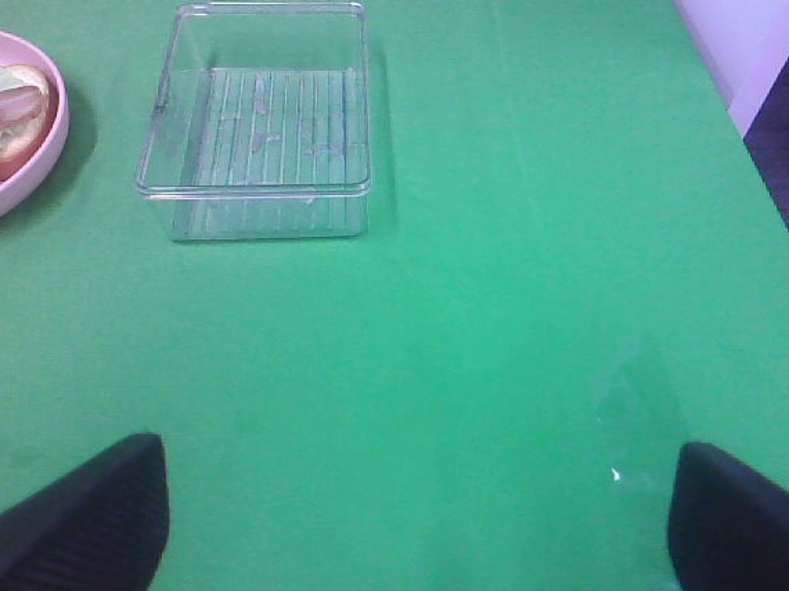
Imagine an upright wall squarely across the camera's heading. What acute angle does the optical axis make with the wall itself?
36°

